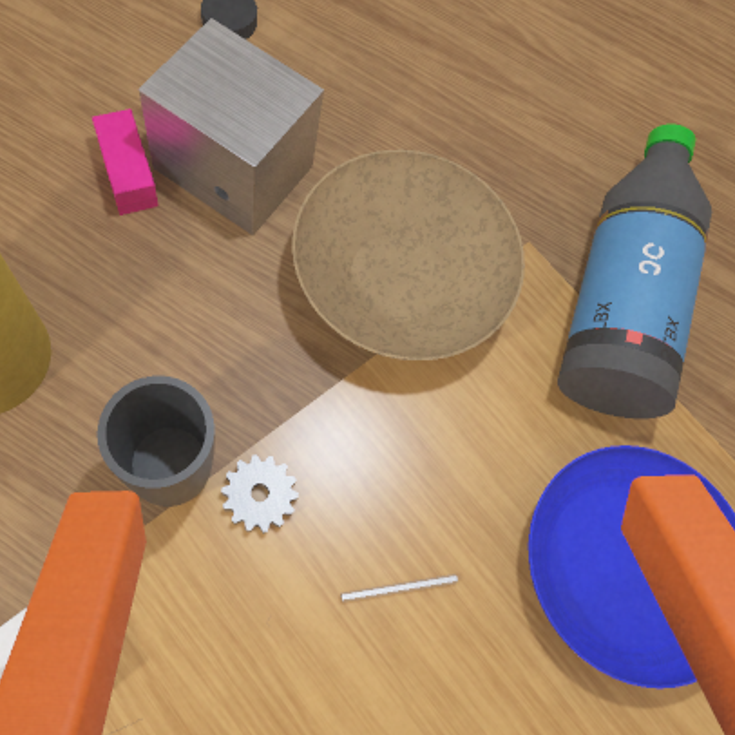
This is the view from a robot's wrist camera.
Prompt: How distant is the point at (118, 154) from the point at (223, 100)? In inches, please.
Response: Approximately 3.3 inches.

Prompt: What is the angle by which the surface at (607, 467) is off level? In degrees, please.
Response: Approximately 45°.

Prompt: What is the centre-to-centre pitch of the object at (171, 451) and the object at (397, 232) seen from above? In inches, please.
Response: Approximately 7.2 inches.

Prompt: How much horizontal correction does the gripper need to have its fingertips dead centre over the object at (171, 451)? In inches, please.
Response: Approximately 3.9 inches.

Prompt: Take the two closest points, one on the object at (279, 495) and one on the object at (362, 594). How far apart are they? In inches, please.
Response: Approximately 1.9 inches.

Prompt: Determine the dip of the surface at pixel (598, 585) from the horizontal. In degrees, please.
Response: Approximately 0°.

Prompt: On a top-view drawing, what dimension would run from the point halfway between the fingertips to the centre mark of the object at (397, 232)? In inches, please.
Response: Approximately 8.4 inches.

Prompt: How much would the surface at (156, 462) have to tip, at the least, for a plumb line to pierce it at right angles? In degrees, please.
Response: Approximately 0°.

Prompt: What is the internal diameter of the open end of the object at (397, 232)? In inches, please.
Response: Approximately 5.4 inches.

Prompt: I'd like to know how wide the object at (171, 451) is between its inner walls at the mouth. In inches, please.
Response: Approximately 1.8 inches.

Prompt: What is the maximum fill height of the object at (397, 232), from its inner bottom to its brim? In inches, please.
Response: Approximately 1.5 inches.

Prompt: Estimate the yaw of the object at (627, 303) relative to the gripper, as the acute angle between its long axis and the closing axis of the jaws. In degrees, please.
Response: Approximately 69°.

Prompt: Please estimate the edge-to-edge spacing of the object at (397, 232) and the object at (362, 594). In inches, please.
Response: Approximately 4.7 inches.

